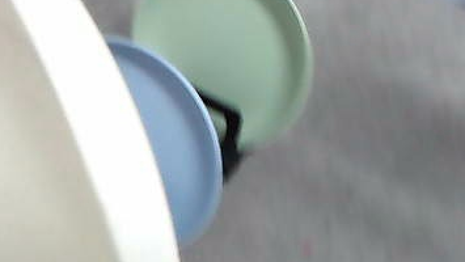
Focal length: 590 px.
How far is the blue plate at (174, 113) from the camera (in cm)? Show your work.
Real size ≈ 14.3 cm
Edges: (148, 51), (209, 220)
Apparent size = √((209 − 148)² + (220 − 51)²) = 180 px
Depth = focal length × real size ÷ apparent size = 590 × 14.3 ÷ 180 = 46.9 cm
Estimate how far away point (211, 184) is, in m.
0.47
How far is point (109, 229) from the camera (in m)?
0.09
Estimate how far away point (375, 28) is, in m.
0.77
